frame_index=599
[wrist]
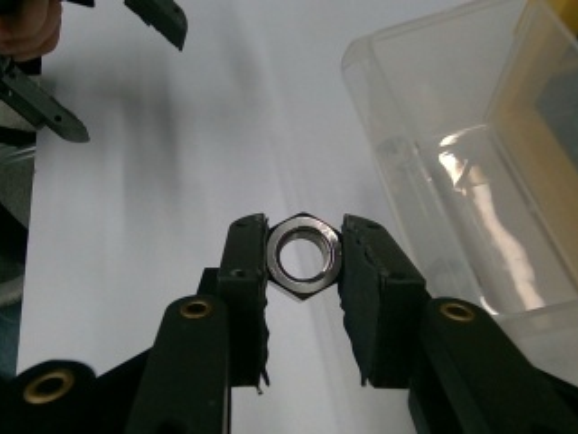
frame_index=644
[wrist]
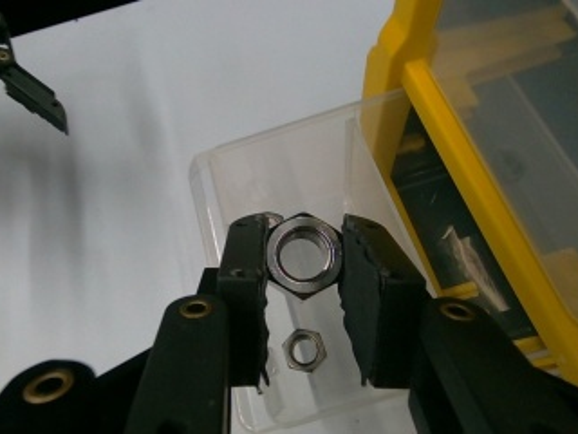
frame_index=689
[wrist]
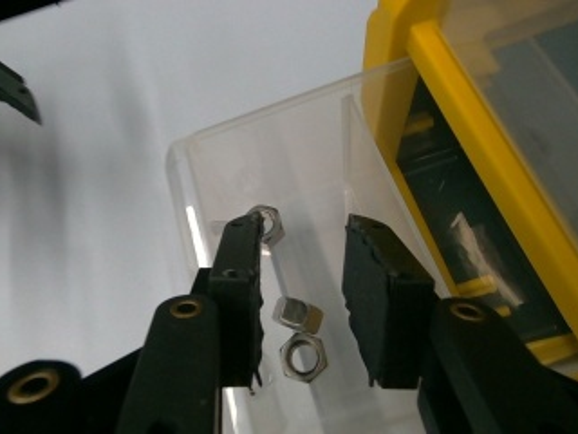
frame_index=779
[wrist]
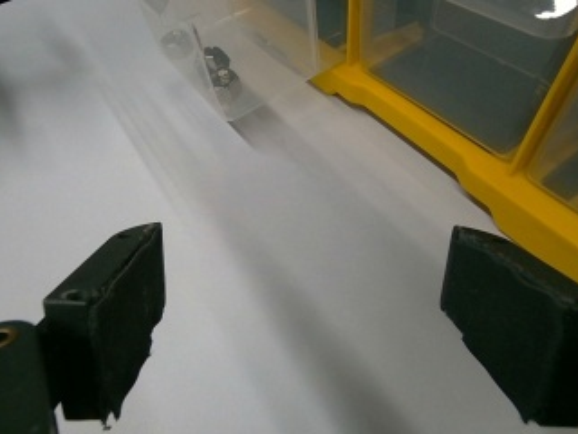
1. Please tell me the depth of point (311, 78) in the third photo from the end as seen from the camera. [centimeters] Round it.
33
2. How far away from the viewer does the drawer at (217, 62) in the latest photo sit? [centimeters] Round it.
21
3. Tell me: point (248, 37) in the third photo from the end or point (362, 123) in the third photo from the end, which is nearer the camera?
point (362, 123) in the third photo from the end
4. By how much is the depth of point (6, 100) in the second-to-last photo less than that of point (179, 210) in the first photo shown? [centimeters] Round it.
6
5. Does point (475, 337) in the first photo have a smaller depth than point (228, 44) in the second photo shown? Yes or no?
yes
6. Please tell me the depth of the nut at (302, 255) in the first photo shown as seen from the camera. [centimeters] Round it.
23
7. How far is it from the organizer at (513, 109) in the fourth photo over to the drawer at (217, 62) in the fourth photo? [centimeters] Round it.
15
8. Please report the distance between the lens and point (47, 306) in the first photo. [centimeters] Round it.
24
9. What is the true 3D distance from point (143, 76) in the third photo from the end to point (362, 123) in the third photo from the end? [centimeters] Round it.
24
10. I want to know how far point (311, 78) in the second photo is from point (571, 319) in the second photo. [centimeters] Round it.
26
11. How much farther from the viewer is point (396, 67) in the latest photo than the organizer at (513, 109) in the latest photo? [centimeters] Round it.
5
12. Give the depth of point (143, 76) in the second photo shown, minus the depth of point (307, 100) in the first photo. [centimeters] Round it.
6
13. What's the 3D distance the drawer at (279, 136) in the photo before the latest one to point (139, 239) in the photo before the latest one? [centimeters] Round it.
14
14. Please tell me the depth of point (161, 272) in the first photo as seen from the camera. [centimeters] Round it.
24
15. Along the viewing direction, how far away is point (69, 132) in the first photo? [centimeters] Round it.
18
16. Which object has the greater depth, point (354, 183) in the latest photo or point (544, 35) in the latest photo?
point (354, 183) in the latest photo
